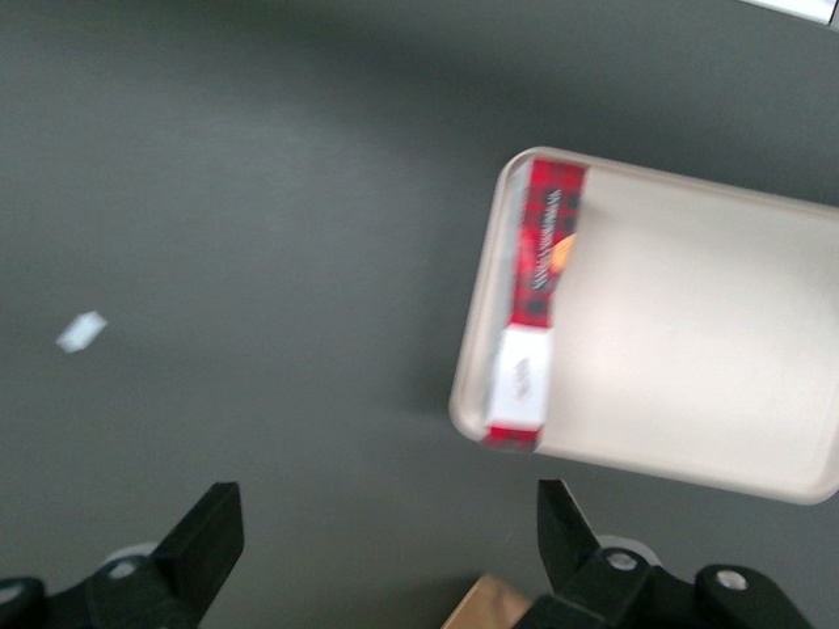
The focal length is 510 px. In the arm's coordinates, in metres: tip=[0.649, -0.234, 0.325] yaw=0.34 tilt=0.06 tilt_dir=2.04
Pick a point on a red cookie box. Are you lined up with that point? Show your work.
Red cookie box: pixel (538, 290)
Spot straight below the gripper: (410, 340)
Gap right in the image ≈ 0.095 m
Gap up in the image ≈ 0.051 m
Image right, in the arm's axes = (cos(yaw), sin(yaw)) = (cos(0.34), sin(0.34)) = (0.943, 0.333)
Image up, in the arm's axes = (-sin(yaw), cos(yaw)) = (-0.333, 0.943)
Move = gap right × image right + gap up × image up = 0.095 × (0.943, 0.333) + 0.051 × (-0.333, 0.943) = (0.073, 0.080) m
Target = tip + move = (0.649, -0.234) + (0.073, 0.080) = (0.722, -0.154) m
Length of the move = √(0.073² + 0.080²) = 0.108 m
Lined up (within 0.02 m)? 0.108 ≥ 0.02, so no
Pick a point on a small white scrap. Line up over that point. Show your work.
Small white scrap: pixel (83, 332)
Spot straight below the gripper: (410, 340)
Gap right in the image ≈ -0.308 m
Gap up in the image ≈ 0.010 m
Image right, in the arm's axes = (cos(yaw), sin(yaw)) = (cos(0.34), sin(0.34)) = (0.943, 0.333)
Image up, in the arm's axes = (-sin(yaw), cos(yaw)) = (-0.333, 0.943)
Move = gap right × image right + gap up × image up = -0.308 × (0.943, 0.333) + 0.010 × (-0.333, 0.943) = (-0.294, -0.093) m
Target = tip + move = (0.649, -0.234) + (-0.294, -0.093) = (0.355, -0.327) m
Length of the move = √((-0.294)² + (-0.093)²) = 0.308 m
Lined up before moving (within 0.02 m)? 0.308 ≥ 0.02, so no
